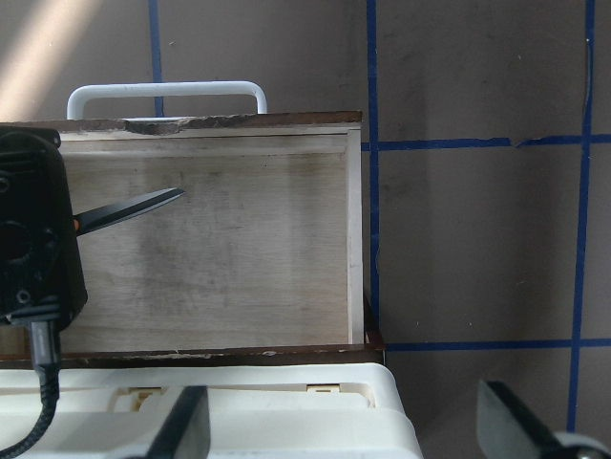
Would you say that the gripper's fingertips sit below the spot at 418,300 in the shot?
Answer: Yes.
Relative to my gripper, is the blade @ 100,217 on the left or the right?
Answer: Left.
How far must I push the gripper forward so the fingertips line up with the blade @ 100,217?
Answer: 4.7 inches.
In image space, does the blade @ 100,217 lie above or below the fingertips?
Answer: Above.
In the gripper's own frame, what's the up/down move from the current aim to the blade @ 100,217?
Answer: Up: 2.1 inches.
